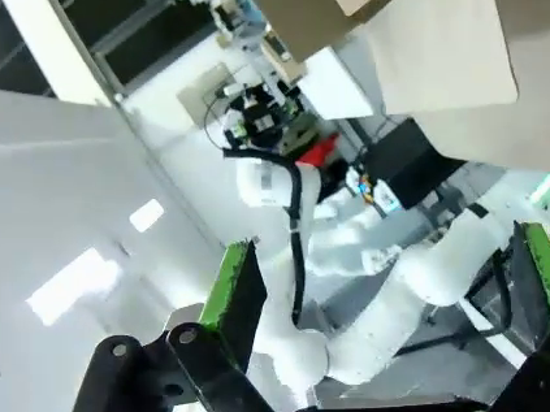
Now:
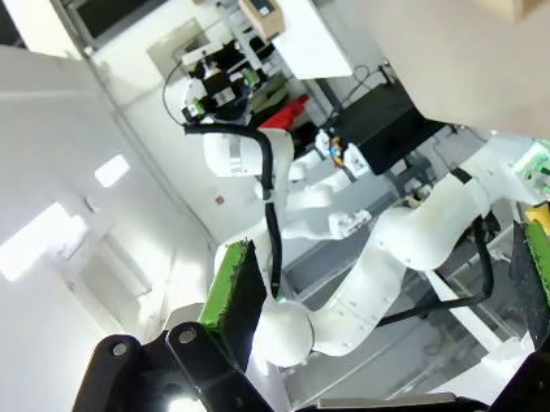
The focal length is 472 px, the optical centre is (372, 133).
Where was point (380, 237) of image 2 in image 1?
[401, 270]
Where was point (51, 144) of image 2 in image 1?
[84, 191]
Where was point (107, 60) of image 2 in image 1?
[137, 106]
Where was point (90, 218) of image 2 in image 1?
[125, 262]
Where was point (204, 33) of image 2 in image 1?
[233, 76]
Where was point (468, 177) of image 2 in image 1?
[485, 212]
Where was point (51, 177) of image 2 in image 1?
[85, 222]
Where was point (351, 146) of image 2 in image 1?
[380, 182]
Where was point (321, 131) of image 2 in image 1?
[351, 168]
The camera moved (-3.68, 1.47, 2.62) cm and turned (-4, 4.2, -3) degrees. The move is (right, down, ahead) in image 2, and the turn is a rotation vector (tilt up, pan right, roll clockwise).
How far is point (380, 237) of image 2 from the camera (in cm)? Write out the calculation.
In image 1: (401, 270)
Lens distortion: small
Without the rotation = (401, 270) rotated by (4, -4.2, 3) degrees = (360, 235)
Disparity in x = 360 - 380 = -20 px
Pixels from centre = 360 - 372 = -12 px
Depth = (focal length * move right - pixels from centre * move ahead) / disparity = (472 * (-3.68) - (-12) * 2.62) / (-20) = (-1736.96 - (-31.44)) / (-20) = -1705.52 / (-20) = 85.3 cm
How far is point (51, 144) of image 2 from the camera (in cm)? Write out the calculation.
In image 1: (84, 191)
Lens distortion: too large to triangulate
Estimated depth ≈ 241.6 cm
